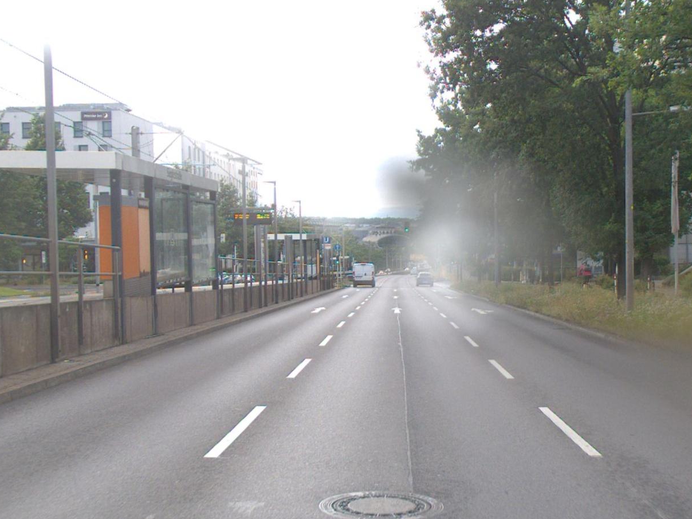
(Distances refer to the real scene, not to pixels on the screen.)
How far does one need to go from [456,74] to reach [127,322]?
37.1 feet

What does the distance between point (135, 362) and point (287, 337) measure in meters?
6.16

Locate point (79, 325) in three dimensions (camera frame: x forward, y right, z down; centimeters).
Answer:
(1547, -433, 103)

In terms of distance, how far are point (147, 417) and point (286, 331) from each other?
44.5 feet

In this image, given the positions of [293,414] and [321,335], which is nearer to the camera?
[293,414]

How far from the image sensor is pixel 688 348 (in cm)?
1614

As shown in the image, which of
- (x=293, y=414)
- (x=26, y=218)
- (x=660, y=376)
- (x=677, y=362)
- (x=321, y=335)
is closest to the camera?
(x=293, y=414)

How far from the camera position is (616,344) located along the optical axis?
63.7 ft

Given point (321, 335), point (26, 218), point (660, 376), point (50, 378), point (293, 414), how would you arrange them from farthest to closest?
point (26, 218) → point (321, 335) → point (660, 376) → point (50, 378) → point (293, 414)

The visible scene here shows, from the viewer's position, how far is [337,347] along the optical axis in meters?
19.3

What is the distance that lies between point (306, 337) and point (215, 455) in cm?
1374

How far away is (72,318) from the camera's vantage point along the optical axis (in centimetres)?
1511

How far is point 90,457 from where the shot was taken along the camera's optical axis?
25.8 feet

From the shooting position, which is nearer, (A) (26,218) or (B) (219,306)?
(B) (219,306)

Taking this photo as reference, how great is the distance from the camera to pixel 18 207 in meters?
61.6

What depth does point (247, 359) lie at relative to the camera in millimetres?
16652

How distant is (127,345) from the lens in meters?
17.6

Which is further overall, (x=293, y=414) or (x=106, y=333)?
(x=106, y=333)

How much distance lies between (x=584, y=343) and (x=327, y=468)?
13.3m

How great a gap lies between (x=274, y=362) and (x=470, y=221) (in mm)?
42985

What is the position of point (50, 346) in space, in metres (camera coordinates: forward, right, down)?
(14.19, -4.40, 1.24)

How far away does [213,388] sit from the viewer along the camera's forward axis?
12.6 meters

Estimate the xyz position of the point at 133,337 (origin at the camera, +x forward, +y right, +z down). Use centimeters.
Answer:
(1865, -418, 147)
